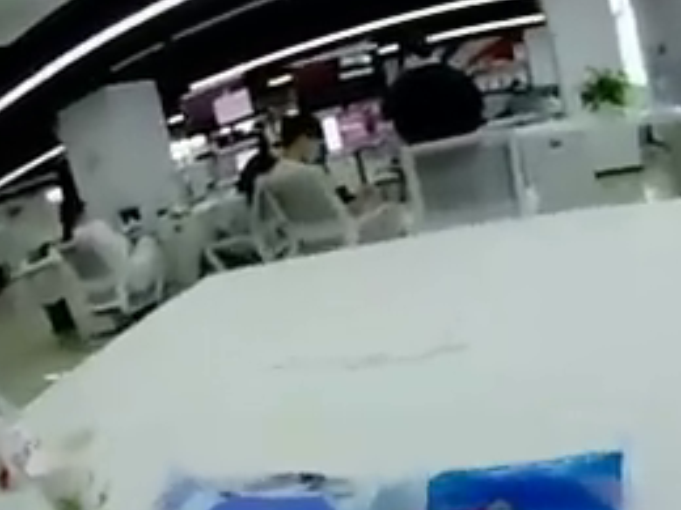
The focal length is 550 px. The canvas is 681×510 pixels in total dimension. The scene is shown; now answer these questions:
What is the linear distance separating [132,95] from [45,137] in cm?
107.8

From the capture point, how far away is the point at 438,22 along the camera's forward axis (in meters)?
5.556

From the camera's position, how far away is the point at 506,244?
3.164ft

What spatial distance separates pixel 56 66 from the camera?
4.641 m

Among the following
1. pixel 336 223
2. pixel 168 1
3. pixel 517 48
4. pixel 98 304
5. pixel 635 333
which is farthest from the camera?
pixel 517 48

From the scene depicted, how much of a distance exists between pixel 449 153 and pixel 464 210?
242mm

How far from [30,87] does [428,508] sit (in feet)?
19.256

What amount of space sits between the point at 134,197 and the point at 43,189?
108.8 centimetres

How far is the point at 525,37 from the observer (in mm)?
5438

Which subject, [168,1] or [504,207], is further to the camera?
[168,1]

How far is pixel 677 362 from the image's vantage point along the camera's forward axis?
439mm

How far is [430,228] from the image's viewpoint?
7.116 ft

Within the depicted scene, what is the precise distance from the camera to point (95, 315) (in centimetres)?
349.5

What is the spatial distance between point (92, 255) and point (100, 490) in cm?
312.7

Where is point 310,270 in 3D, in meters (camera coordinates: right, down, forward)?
(-0.063, 0.033, 1.162)

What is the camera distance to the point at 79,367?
951mm

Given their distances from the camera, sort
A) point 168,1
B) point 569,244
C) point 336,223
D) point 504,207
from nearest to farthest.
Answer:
point 569,244, point 504,207, point 336,223, point 168,1

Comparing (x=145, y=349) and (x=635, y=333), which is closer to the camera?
(x=635, y=333)

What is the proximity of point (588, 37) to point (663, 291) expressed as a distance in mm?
5504

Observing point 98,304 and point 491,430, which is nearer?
point 491,430

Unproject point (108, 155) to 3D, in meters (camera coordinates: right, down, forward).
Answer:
(-2.510, -1.135, 5.590)

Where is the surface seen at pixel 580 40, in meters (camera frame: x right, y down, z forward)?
(2.440, -2.325, 5.102)

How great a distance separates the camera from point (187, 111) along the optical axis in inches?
152.98
